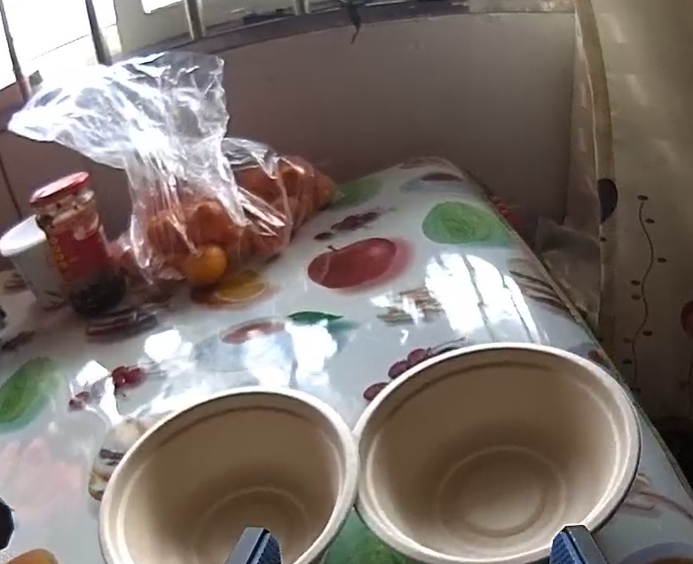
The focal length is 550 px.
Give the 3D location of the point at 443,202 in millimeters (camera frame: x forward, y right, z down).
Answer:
(548, 96, -83)

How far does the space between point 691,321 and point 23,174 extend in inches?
35.03

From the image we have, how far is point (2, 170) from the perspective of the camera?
0.718 m

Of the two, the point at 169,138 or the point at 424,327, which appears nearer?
the point at 424,327

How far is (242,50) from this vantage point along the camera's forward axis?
2.156ft

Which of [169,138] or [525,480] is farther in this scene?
[169,138]

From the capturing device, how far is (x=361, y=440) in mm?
244

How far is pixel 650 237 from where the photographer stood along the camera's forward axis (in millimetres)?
456

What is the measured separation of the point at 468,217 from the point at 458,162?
240mm

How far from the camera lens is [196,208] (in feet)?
1.662

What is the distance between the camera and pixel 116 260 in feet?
1.751

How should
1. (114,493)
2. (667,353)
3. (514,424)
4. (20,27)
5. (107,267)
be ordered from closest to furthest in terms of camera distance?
1. (114,493)
2. (514,424)
3. (667,353)
4. (107,267)
5. (20,27)

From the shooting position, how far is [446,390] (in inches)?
10.79

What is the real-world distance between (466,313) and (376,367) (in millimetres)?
78

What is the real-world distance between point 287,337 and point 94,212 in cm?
25.2

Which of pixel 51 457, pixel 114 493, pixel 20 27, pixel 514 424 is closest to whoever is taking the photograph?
pixel 114 493

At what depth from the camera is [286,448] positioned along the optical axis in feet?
0.899

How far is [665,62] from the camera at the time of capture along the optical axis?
1.305 feet

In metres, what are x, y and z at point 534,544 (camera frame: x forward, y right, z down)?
(0.214, 0.084, 0.115)

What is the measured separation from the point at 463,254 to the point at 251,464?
0.849ft

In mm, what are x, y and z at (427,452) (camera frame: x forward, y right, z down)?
(266, 41, 86)

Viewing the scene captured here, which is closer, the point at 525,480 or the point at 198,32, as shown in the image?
the point at 525,480

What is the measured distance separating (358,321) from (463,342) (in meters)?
0.089
